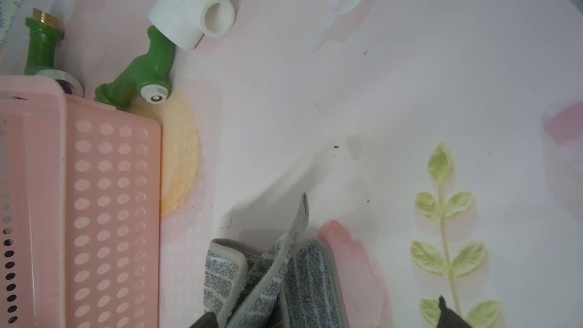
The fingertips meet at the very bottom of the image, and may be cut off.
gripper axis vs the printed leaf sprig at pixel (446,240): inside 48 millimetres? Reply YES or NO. NO.
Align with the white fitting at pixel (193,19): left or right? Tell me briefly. The answer is left.
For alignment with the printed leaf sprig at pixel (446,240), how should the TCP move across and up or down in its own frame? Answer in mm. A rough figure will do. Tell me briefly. Go 93 millimetres right and 24 millimetres down.
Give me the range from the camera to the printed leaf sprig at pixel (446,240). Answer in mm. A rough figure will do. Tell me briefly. Somewhere near 182 millimetres.
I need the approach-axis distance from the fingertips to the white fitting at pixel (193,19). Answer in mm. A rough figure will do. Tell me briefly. That'd be 176 millimetres.
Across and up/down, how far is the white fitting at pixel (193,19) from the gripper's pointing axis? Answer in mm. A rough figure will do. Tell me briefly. Shift 116 millimetres left and 124 millimetres up.
